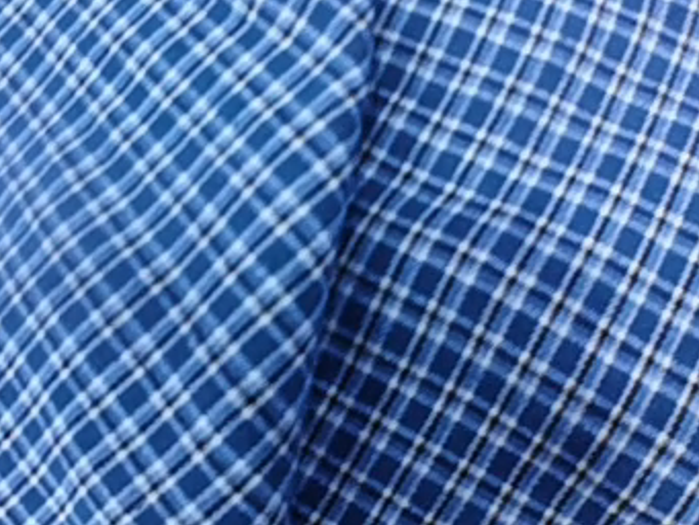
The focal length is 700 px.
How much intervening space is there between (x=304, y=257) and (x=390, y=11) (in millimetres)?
44

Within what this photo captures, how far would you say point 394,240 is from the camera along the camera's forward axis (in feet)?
0.346

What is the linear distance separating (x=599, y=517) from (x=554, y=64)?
0.069 meters

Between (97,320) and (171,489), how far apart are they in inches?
1.21

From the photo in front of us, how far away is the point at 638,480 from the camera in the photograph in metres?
0.091

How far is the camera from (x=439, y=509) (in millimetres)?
99

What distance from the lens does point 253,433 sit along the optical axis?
0.324 feet

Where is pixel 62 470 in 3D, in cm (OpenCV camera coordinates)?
(-4.8, 3.5, 10.6)

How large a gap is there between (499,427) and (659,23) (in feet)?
0.221

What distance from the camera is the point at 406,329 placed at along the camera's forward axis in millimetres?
104

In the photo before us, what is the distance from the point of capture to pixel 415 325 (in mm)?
103

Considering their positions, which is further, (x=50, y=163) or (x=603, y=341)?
(x=50, y=163)

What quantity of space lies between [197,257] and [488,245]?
0.045m

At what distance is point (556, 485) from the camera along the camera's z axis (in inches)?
3.76

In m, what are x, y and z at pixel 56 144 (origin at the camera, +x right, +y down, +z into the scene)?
(-0.056, -0.022, 0.123)

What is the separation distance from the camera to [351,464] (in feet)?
0.338

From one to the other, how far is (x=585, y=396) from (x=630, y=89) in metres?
0.047

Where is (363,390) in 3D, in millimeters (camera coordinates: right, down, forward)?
(2, 19, 104)

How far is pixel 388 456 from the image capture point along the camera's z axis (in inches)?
4.02

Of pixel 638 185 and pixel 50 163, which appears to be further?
pixel 50 163
